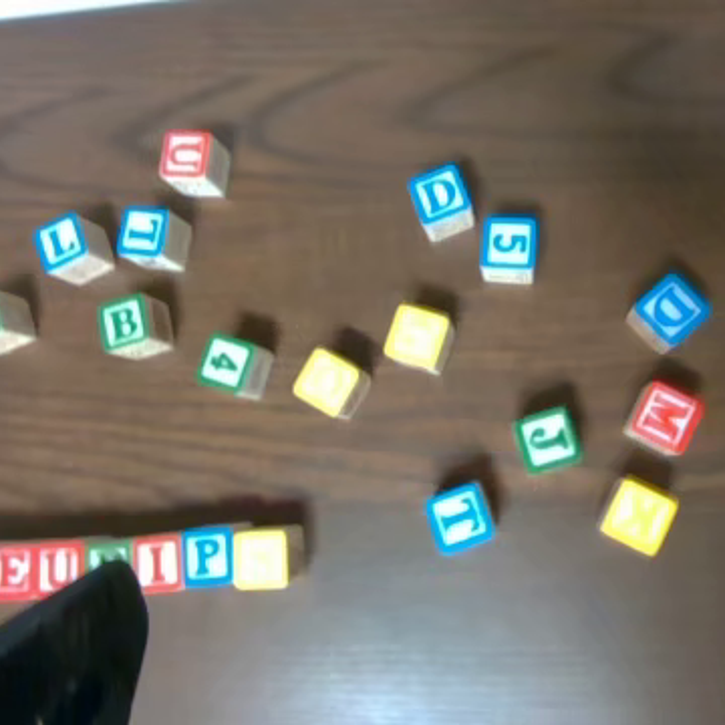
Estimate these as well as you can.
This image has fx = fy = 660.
Relative to my gripper, is the blue-lettered cube seen at (671, 311) on the left or the right? Right
How should I move, left or right, to get my gripper in line with the yellow cube seen at (641, 510)? Right
Distance of the yellow block seen at (264, 542) from the gripper fingertips? 0.292 m
Going 0.5 m along the direction the fingers point: short of the yellow cube seen at (641, 510) still? No
how far ahead of the gripper tips is the blue-lettered cube seen at (671, 311) along its axis 0.261 m
